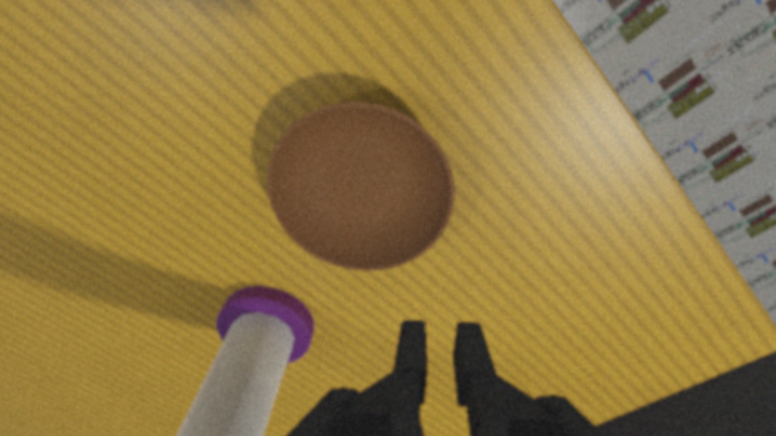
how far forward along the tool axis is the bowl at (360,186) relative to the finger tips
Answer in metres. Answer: About 0.203 metres along the axis.
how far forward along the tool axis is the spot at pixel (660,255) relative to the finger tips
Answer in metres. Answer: About 0.199 metres along the axis.
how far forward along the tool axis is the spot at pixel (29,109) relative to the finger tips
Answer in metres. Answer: About 0.215 metres along the axis.
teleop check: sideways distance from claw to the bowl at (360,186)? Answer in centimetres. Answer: 4.6 centimetres to the left to line up with the bowl at (360,186).
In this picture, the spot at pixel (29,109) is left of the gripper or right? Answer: It's left for the spot at pixel (29,109).
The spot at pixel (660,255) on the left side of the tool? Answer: no
